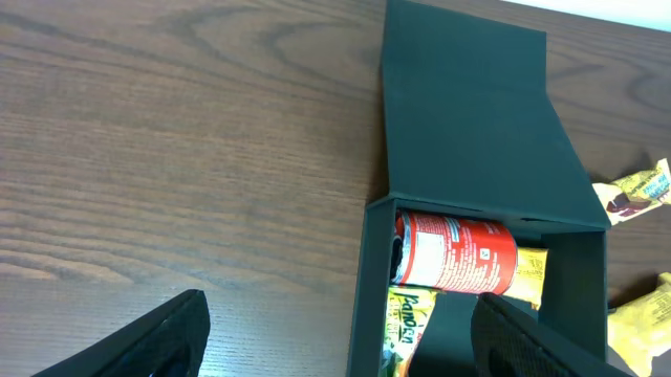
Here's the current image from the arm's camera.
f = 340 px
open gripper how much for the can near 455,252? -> About 2.4 inches across.
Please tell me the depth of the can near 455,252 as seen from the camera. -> Its depth is about 10.8 inches.
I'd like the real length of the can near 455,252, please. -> I'd guess 4.1 inches.
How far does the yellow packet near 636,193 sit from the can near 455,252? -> Approximately 10.3 inches.
